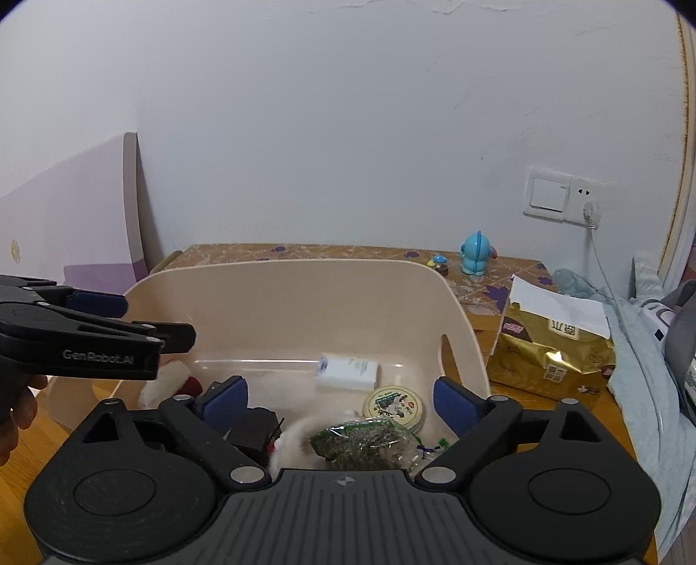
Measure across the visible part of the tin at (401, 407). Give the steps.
Real size: about 5.1 cm
Endpoints: (368, 396), (424, 415)
Apparent size = sqrt((424 - 368)^2 + (415 - 396)^2) = 59 px
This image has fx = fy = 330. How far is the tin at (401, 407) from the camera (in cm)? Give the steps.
Distance = focal length * real size / apparent size = 330 * 5.1 / 59 = 28.5 cm
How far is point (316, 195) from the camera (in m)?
0.561
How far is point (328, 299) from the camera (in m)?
0.306
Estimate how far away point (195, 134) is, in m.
0.522
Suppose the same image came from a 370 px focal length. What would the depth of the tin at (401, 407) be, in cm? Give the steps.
Distance = focal length * real size / apparent size = 370 * 5.1 / 59 = 32.0 cm
